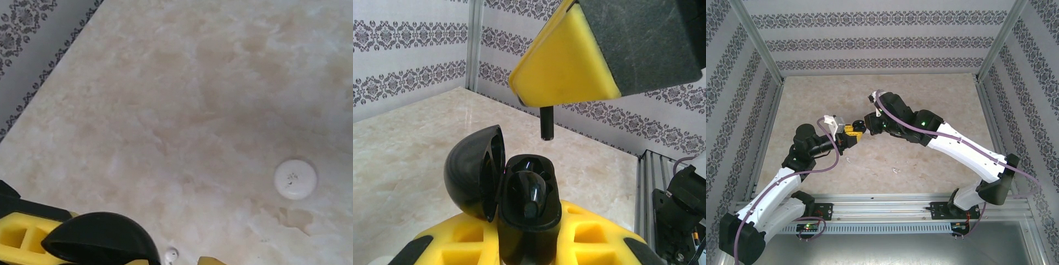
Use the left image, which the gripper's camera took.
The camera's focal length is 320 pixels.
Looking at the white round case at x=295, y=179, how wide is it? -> 4.8 centimetres wide.
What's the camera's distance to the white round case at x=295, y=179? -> Looks like 37.6 centimetres.
